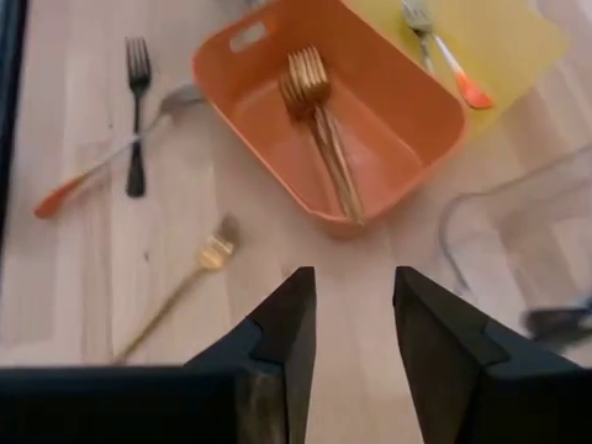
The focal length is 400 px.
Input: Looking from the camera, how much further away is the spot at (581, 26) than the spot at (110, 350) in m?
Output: Around 0.098 m deeper.
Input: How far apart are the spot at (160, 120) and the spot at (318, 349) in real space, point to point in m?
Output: Estimated: 0.263 m.
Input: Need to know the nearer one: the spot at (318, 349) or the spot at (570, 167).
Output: The spot at (318, 349) is closer to the camera.
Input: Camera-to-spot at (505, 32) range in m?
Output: 0.378 m from the camera.
